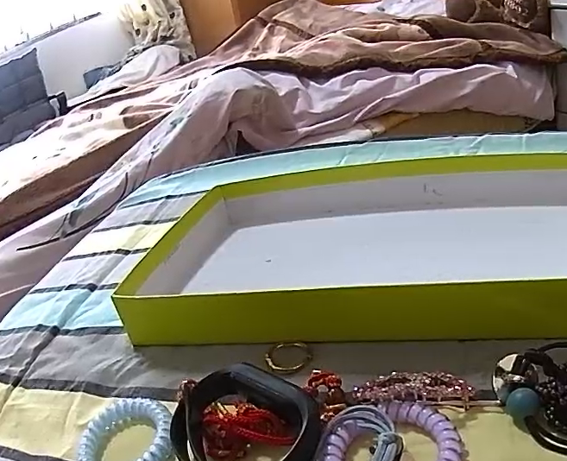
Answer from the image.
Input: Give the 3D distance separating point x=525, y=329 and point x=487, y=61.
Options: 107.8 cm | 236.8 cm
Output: 107.8 cm
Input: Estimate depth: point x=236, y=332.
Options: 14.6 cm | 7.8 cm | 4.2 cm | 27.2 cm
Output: 27.2 cm
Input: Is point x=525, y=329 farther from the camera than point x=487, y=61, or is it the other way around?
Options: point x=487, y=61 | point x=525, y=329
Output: point x=487, y=61
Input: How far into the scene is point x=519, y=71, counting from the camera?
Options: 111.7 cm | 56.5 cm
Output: 111.7 cm
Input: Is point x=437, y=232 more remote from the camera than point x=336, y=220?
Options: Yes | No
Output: No
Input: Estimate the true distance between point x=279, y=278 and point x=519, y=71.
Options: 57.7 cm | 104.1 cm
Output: 104.1 cm
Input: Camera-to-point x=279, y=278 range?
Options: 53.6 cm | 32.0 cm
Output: 32.0 cm
